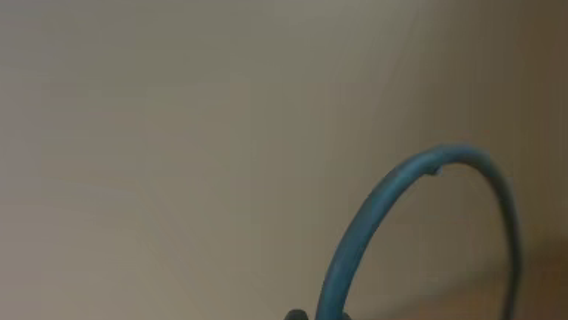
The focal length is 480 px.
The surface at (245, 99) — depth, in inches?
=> 21.6 inches
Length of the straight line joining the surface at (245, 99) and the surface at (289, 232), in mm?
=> 190 millimetres
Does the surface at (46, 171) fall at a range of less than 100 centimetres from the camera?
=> yes
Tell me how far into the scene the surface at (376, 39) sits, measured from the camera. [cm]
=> 54.9 centimetres
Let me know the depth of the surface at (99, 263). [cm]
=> 59.5 centimetres
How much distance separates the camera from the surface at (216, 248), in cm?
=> 61.8 centimetres
